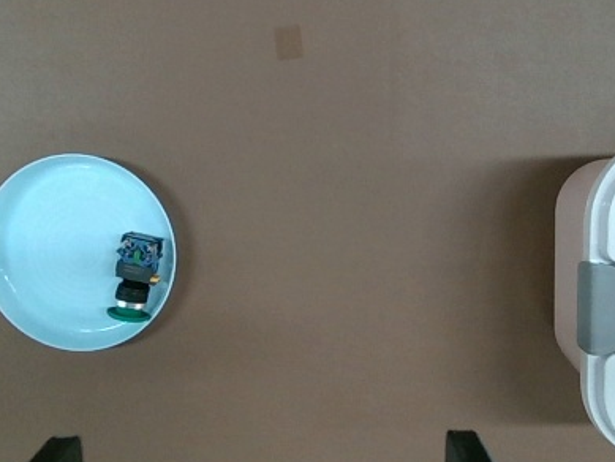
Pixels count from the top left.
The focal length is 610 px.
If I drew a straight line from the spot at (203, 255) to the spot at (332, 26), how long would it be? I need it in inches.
9.6 inches

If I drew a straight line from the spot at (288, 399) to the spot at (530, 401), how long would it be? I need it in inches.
9.1 inches

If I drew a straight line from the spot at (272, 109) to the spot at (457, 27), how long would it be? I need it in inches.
7.2 inches

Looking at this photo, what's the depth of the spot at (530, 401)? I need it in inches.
23.2 inches

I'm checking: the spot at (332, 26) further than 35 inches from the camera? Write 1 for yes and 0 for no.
0

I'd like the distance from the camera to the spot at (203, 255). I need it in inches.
22.9 inches

